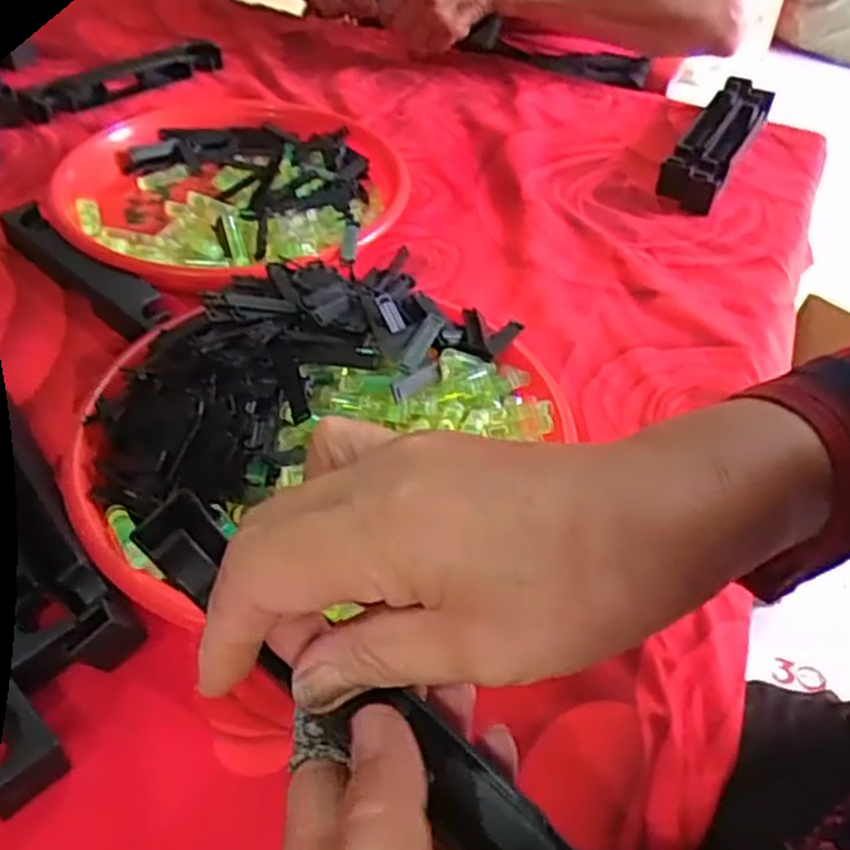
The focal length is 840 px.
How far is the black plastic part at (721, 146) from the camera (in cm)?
75.9
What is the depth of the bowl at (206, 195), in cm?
61.7
